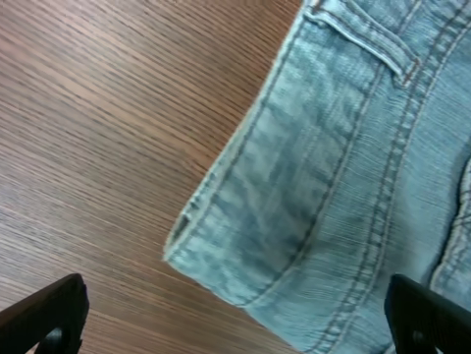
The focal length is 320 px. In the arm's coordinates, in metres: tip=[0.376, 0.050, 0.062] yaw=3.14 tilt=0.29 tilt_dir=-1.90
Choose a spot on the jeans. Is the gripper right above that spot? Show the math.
Jeans: pixel (194, 231)
Spot straight below the gripper: (231, 264)
Error right in the picture ~ -0.013 m
Error up in the picture ~ 0.013 m
Picture right, in the arm's axes = (cos(yaw), sin(yaw)) = (cos(3.14), sin(3.14)) = (-1.000, 0.002)
Picture up, in the arm's axes = (-sin(yaw), cos(yaw)) = (-0.002, -1.000)
Move = error right * picture right + error up * picture up = -0.013 * (-1.000, 0.002) + 0.013 * (-0.002, -1.000) = (0.013, -0.013) m
Goal = tip + move = (0.376, 0.050) + (0.013, -0.013) = (0.389, 0.037) m
Distance to move = sqrt(0.013**2 + (-0.013)**2) = 0.018 m
Lined up (within 0.02 m)? 0.018 < 0.02, so yes
